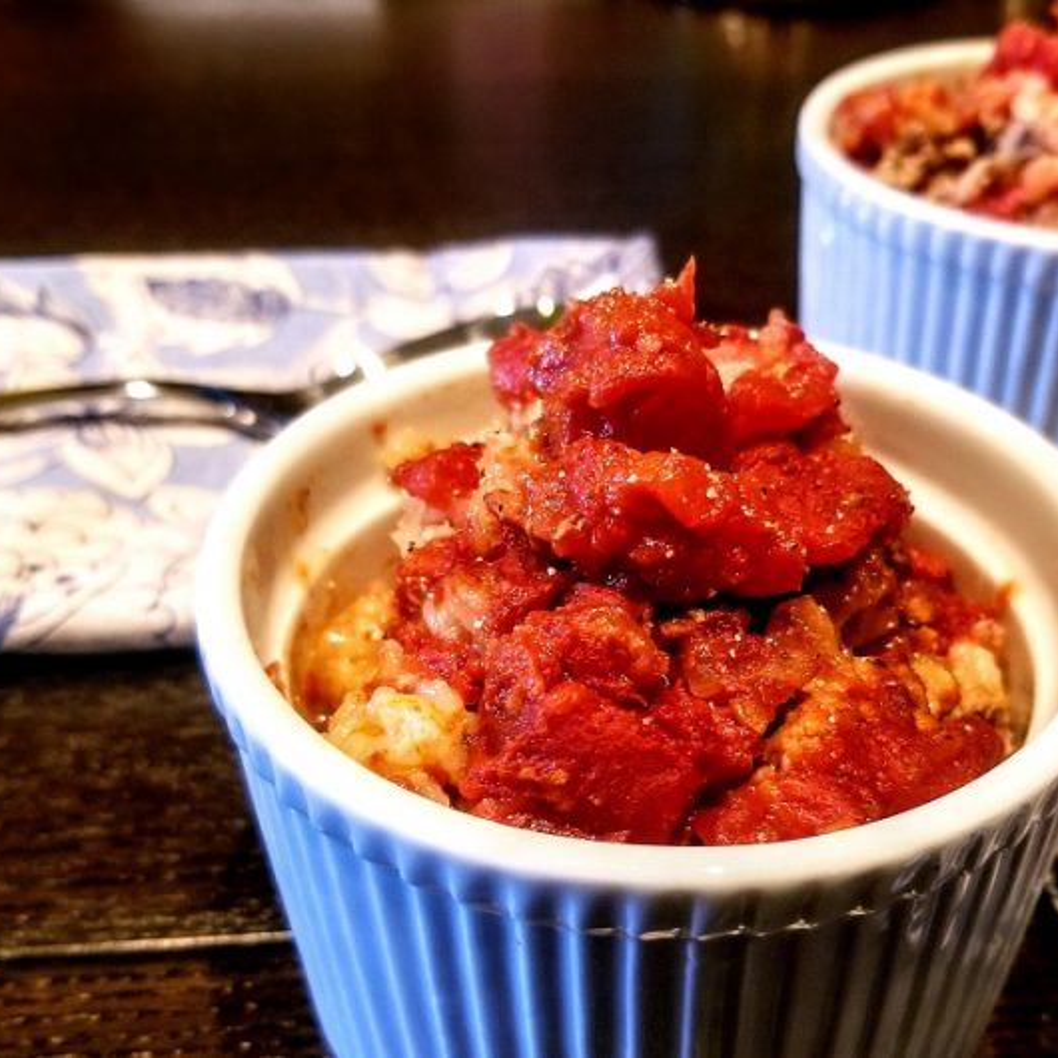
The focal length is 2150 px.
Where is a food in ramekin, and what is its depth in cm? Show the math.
Pixel: (663, 601)
Edges: (304, 631), (1005, 637)
Span in pixels = √((1005 − 304)² + (637 − 631)²) = 701 px
Physical span ≈ 7.2 cm
Depth = focal length × physical span / span in pixels = 2150 × 7.2 / 701 = 22.1 cm
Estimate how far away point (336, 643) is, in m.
0.240
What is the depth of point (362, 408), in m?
0.254
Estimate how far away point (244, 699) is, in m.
0.206
